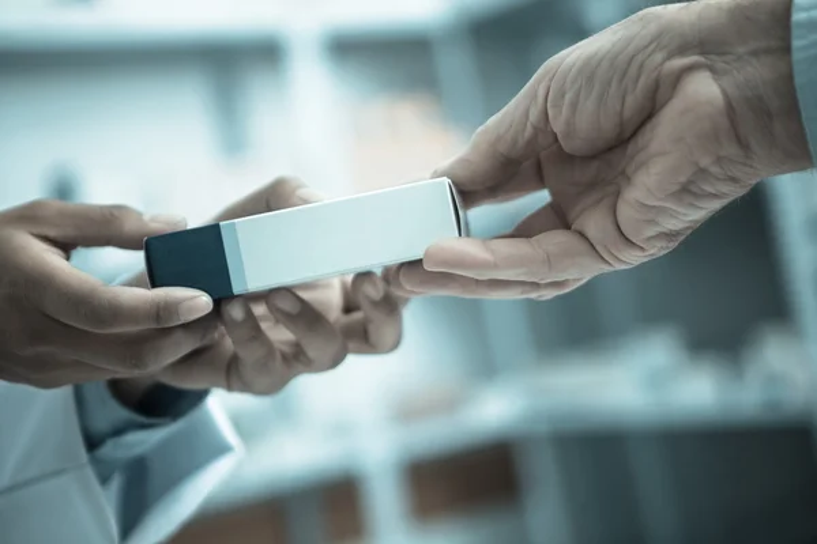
What's the length of the vector from the spot at (x=700, y=8) to the cardboard packaging at (x=308, y=241), in millimeters? A rough figure will do. -> 201
If I'm looking through this camera, how far away is the spot at (x=571, y=248), in millimeters? A rough figure will do. -> 642
How far is the cardboard packaging at (x=308, y=241) from me, looking through this camera, in millimeters? A rough figure will do. -> 591
From where this photo was taken, how far away is the spot at (x=700, y=8), in millimeters? A rough figure will do. -> 622
Tell me if the spot at (x=0, y=340) is nearer to the camera than 1000 millimetres. -> yes
what is distance of the spot at (x=534, y=131) to the camera
Give it in millimeters. A rough figure will do. -> 681
